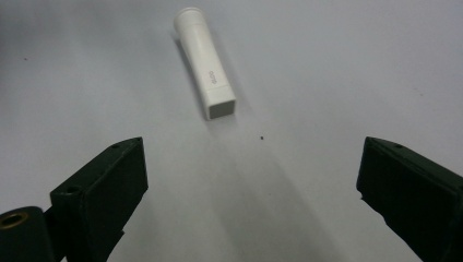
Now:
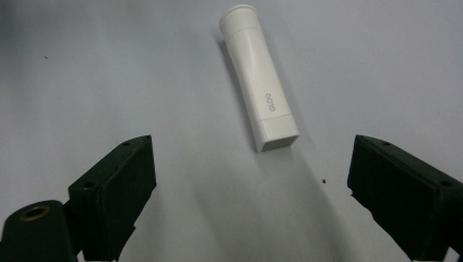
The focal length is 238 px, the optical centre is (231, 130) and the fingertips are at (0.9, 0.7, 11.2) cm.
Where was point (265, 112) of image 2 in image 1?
[208, 84]
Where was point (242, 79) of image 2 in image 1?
[192, 64]
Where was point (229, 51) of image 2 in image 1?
[182, 45]
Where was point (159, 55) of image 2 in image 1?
[125, 52]
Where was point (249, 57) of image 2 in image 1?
[196, 45]
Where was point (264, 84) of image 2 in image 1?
[208, 64]
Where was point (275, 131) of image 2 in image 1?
[217, 97]
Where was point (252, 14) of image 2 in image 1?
[199, 14]
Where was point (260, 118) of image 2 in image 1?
[205, 89]
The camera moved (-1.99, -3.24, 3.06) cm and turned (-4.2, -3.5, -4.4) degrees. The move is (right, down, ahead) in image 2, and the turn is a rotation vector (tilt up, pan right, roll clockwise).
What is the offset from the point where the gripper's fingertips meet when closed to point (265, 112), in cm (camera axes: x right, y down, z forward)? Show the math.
Same point in image 1: (208, 84)
Lens distortion: small
With the camera's turn undone = (208, 84) rotated by (4.2, 3.5, 4.4) degrees = (227, 65)
Shift in y = 65 - 112 = -47 px
Pixels from centre = 65 - 130 = -65 px
Depth = (focal length * move down - pixels from centre * move ahead) / shift = (238 * (-3.24) - (-65) * 3.06) / (-47) = (-771.12 - (-198.9)) / (-47) = -572.22 / (-47) = 12.2 cm
Right of the camera = (x - centre x) * depth / focal length = (265 - 231) * 12.2 / 238 = 1.7 cm
Down from the camera = (y - centre y) * depth / focal length = (112 - 130) * 12.2 / 238 = -0.9 cm
From the fingertips = (right, down, depth) - fingertips = (1.7, -0.9, 12.2) - (0.9, 0.7, 11.2) = (0.8, -1.6, 1.0) cm
Is that point where the fingertips would close? maybe
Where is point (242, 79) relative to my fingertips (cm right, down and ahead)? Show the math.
Same point in image 1: (192, 64)
Lens distortion: small
With the camera's turn undone = (192, 64) rotated by (4.2, 3.5, 4.4) degrees = (212, 43)
Shift in y = 43 - 79 = -36 px
Pixels from centre = 43 - 130 = -87 px
Depth = (focal length * move down - pixels from centre * move ahead) / shift = (238 * (-3.24) - (-87) * 3.06) / (-36) = (-771.12 - (-266.22)) / (-36) = -504.9 / (-36) = 14.0 cm
Right of the camera = (x - centre x) * depth / focal length = (242 - 231) * 14.0 / 238 = 0.6 cm
Down from the camera = (y - centre y) * depth / focal length = (79 - 130) * 14.0 / 238 = -3.0 cm
From the fingertips = (right, down, depth) - fingertips = (0.6, -3.0, 14.0) - (0.9, 0.7, 11.2) = (-0.3, -3.7, 2.8) cm
Is that point where the fingertips would close? no
